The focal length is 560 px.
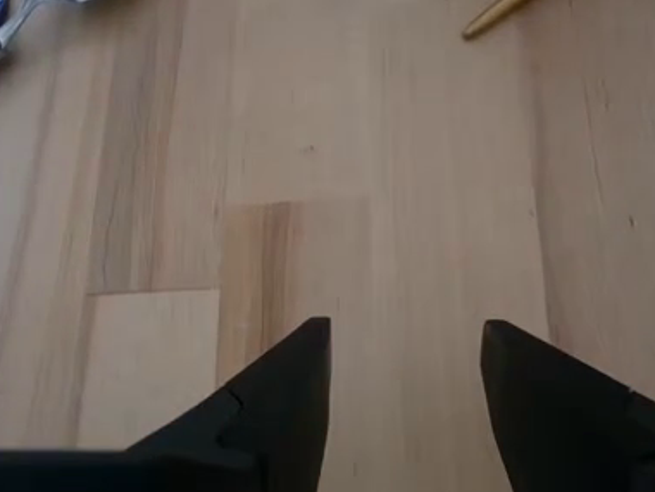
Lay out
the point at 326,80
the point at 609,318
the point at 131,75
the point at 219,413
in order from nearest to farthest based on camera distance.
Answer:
the point at 219,413, the point at 609,318, the point at 326,80, the point at 131,75

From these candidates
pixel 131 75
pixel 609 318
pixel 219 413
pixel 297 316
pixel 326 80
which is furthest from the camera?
pixel 131 75

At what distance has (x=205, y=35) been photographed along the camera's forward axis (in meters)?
0.198

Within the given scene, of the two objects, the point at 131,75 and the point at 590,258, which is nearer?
the point at 590,258

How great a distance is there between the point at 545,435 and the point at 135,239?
0.467 ft

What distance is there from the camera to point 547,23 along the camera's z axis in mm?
167

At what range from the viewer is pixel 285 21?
19.1 cm

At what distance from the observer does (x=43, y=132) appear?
20.4 centimetres

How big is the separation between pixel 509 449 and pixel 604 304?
6.8 centimetres

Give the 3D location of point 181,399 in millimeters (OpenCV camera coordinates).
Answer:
(-41, 44, 162)

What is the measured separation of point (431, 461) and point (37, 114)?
7.02 inches

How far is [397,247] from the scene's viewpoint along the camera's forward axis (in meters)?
0.159

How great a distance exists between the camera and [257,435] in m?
0.062

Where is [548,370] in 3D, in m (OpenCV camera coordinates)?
(0.032, 0.018, 0.079)

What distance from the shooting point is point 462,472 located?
138 millimetres

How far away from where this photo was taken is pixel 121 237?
0.183 metres

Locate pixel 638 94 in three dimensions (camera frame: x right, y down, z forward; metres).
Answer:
(0.089, -0.043, 0.153)

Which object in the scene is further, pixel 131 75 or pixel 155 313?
pixel 131 75

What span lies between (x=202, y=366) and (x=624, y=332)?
11.6 centimetres

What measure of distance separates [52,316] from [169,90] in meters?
0.083

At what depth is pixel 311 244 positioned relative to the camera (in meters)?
0.166

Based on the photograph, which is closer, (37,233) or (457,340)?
(457,340)

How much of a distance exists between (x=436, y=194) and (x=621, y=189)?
0.050 meters
